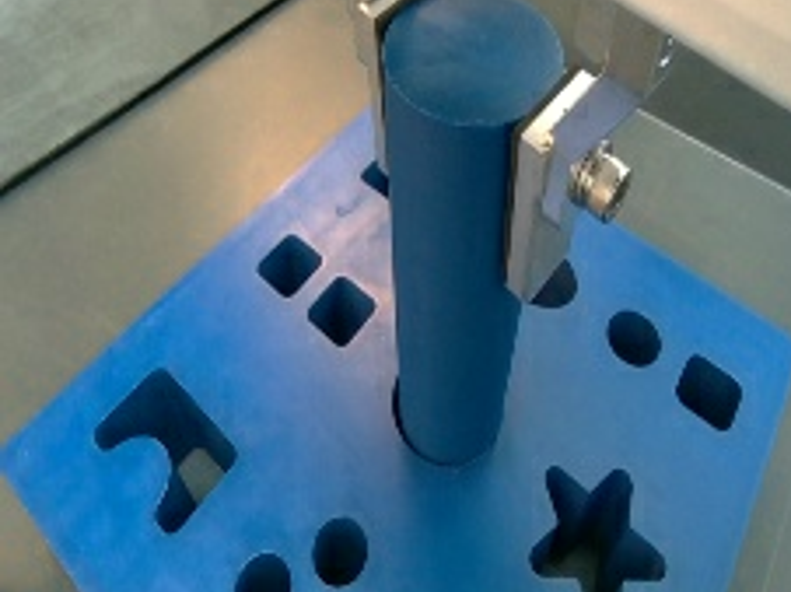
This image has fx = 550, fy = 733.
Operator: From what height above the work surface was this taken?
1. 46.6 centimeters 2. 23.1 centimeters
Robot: 2
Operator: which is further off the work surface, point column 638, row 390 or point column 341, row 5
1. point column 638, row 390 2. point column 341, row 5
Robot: 1
